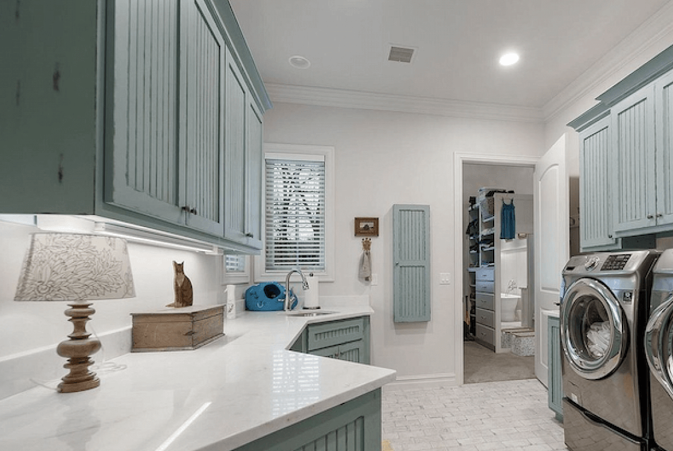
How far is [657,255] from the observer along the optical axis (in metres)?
1.67

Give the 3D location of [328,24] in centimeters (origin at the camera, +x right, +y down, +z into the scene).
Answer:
(-3, -143, 279)

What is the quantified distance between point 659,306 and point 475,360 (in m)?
3.27

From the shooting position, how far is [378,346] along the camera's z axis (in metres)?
3.56

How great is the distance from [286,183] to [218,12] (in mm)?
2019

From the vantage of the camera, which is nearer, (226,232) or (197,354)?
(197,354)

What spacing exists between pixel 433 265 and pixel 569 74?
2.13 metres

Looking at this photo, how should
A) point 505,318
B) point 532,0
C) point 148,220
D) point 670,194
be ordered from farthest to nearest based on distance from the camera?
point 505,318 > point 532,0 > point 670,194 > point 148,220

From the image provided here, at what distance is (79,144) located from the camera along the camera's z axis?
930mm

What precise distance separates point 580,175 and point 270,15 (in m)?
2.55

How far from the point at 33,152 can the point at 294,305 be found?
103 inches

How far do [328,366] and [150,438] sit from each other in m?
0.58

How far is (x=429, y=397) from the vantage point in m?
3.27

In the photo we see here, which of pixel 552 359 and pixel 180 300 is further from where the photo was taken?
pixel 552 359

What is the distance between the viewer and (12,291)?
3.66 feet

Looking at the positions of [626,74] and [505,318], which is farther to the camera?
[505,318]

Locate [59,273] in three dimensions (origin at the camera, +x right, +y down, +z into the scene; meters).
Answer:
(-0.68, 0.13, 1.02)

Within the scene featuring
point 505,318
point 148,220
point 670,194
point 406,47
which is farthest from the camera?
point 505,318

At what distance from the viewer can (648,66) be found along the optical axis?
2.05m

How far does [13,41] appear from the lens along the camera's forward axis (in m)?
0.97

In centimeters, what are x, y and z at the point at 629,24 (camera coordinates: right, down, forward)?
(210, -142, 250)

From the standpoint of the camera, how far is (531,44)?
2.81 m

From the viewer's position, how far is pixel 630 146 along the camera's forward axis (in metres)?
2.18
